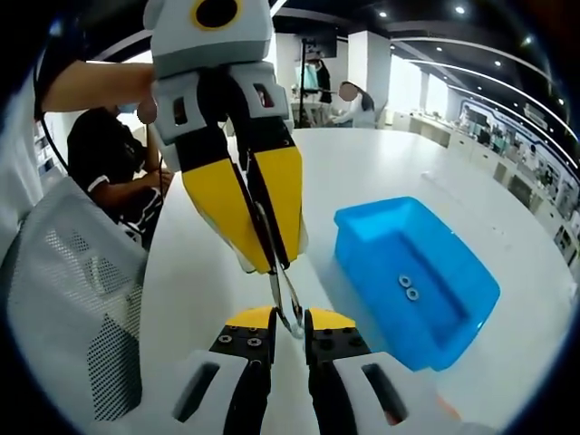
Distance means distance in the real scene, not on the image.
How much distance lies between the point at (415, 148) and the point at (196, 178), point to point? Just about 78.3 cm.
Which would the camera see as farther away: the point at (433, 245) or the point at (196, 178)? The point at (433, 245) is further.
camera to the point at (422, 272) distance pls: The point at (422, 272) sits about 17.7 cm away.
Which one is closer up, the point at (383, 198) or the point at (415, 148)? The nearer one is the point at (383, 198).
